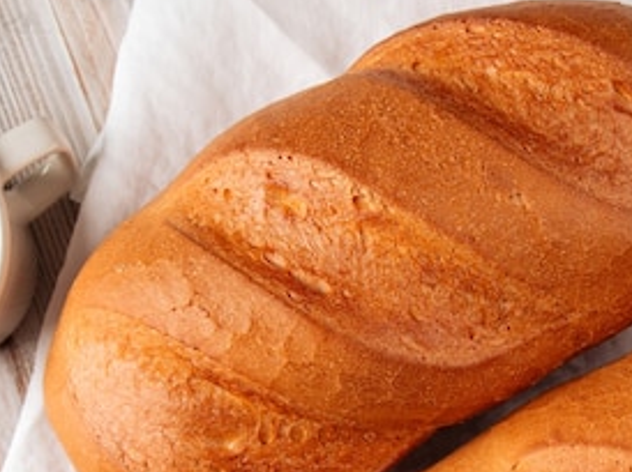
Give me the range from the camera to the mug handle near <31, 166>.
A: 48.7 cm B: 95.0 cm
A
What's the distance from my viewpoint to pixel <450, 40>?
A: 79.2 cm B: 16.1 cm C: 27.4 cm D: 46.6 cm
D
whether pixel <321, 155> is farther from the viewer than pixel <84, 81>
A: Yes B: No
B
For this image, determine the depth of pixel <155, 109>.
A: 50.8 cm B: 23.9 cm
A
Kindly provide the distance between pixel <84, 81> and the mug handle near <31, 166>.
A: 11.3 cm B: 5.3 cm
B
